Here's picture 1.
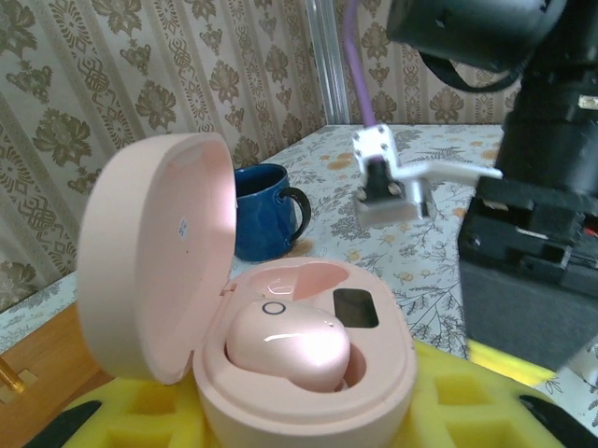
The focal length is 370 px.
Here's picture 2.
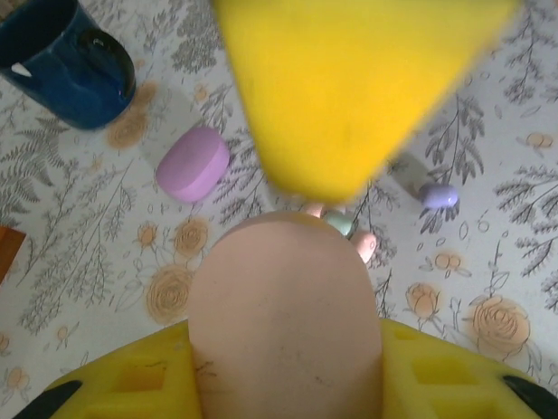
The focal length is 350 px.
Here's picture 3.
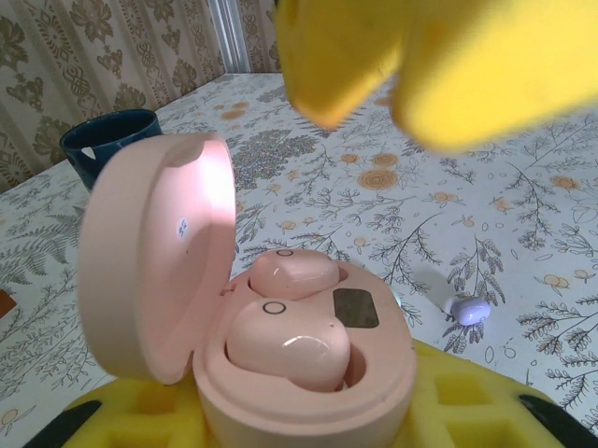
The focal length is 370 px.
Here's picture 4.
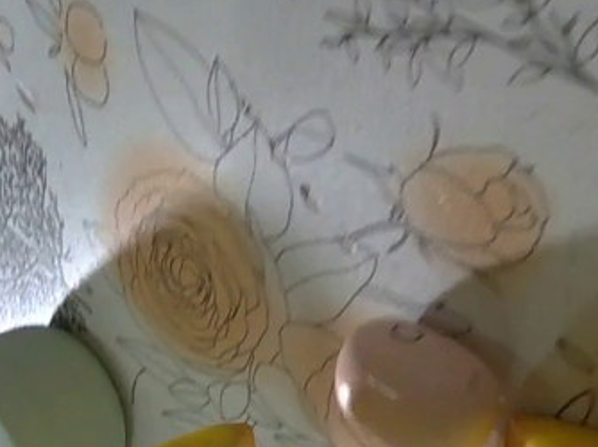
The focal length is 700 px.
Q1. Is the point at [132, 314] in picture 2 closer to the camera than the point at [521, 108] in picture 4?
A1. no

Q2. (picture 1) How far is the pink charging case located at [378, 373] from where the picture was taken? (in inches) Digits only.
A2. 2

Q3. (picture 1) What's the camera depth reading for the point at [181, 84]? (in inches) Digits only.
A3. 23

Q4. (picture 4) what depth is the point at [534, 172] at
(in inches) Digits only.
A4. 3

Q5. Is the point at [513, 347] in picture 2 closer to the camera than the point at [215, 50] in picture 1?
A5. yes

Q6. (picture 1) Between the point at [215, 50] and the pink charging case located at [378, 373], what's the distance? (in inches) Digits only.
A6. 26

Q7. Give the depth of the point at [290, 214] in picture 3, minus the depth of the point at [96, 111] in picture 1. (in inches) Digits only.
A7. -6

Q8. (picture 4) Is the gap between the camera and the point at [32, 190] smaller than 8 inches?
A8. yes

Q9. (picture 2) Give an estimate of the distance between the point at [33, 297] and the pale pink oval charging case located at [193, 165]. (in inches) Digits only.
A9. 7

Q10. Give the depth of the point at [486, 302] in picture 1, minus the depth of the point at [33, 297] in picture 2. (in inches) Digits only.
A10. -5

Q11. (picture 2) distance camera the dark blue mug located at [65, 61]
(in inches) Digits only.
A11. 11

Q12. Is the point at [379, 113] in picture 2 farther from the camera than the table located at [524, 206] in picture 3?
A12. no

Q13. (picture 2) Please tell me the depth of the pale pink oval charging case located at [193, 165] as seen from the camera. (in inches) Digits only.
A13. 10

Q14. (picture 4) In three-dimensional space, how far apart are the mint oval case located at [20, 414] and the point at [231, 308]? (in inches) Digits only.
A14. 2

